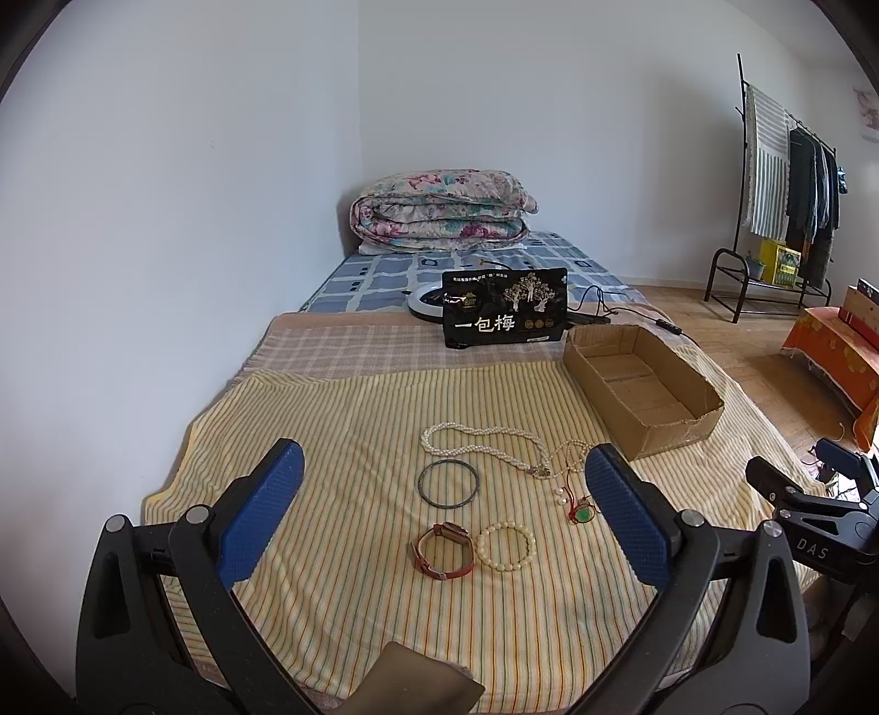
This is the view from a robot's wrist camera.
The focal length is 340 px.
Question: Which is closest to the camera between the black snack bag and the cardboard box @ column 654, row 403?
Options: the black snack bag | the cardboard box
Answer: the cardboard box

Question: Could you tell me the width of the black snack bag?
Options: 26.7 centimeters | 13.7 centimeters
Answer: 13.7 centimeters

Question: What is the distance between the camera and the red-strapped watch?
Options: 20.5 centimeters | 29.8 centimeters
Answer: 29.8 centimeters

